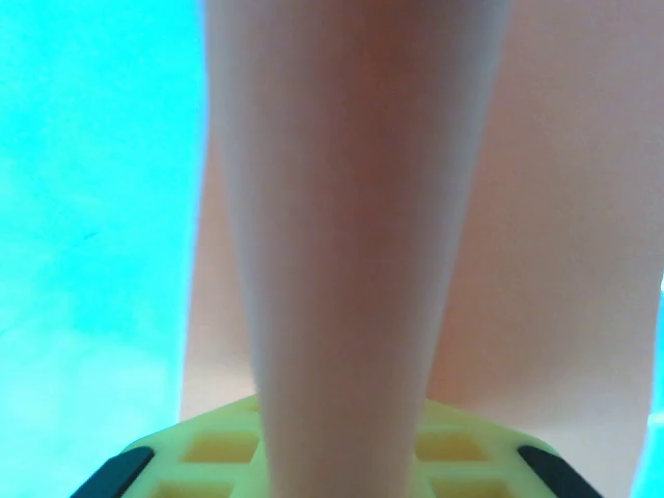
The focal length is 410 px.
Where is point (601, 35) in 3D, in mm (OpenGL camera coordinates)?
(42, 33, -62)

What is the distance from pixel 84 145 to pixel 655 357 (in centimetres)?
12.6

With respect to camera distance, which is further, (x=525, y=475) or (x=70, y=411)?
(x=70, y=411)

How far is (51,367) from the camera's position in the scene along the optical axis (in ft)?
0.39

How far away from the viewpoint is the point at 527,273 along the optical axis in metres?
0.08

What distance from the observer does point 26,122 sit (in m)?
0.09

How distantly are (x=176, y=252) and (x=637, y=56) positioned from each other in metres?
0.09

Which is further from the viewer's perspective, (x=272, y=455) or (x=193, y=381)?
(x=193, y=381)

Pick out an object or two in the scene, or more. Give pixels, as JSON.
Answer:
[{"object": "paper", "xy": [353, 209]}]

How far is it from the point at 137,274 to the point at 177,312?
13 millimetres

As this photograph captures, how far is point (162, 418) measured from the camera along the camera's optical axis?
0.12 metres

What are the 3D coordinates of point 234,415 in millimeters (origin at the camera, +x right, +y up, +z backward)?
(-17, -30, -74)

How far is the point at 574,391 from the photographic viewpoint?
0.285 feet

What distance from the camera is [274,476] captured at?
56 millimetres

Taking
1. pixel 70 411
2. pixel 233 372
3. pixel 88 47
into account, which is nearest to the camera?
pixel 88 47

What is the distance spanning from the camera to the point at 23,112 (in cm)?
8.7

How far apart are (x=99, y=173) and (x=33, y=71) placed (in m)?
0.02

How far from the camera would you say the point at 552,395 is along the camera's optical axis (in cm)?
8.8
